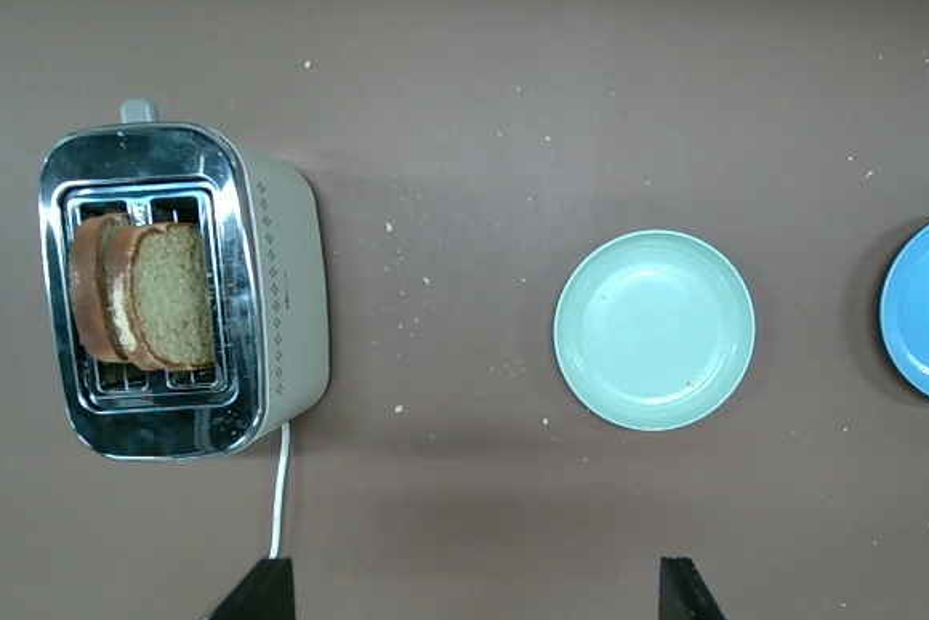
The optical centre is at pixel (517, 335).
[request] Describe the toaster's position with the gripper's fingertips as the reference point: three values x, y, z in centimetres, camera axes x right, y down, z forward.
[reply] (-25.4, -18.1, 27.6)
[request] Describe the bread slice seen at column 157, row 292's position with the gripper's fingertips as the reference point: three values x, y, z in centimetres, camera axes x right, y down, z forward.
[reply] (-23.9, -9.2, 26.3)
